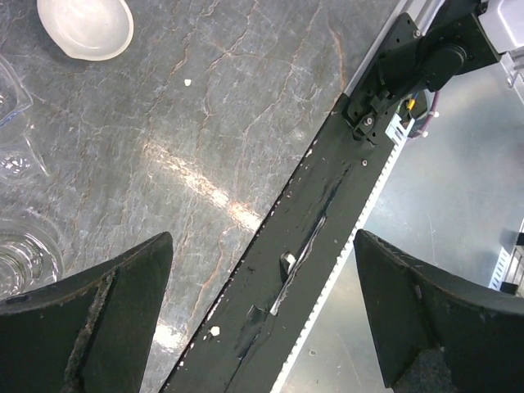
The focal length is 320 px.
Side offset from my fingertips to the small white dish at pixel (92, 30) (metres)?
0.140m left
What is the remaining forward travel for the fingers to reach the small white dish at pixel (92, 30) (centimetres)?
18.8cm
